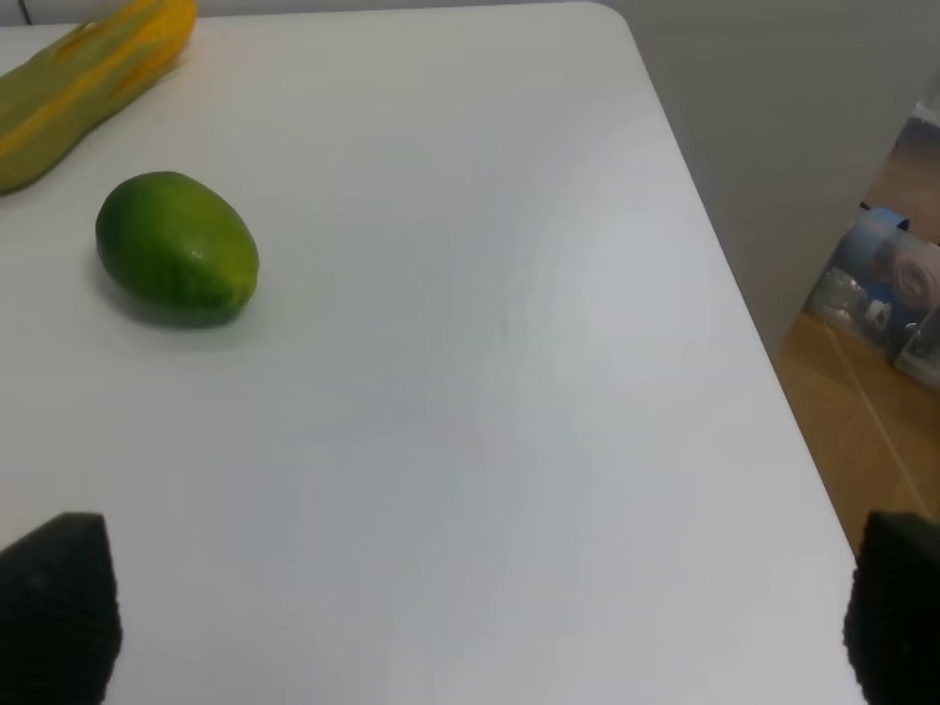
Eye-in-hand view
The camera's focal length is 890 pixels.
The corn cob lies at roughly 0.531 m from the camera.
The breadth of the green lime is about 0.080 m.
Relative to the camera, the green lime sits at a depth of 0.422 m.
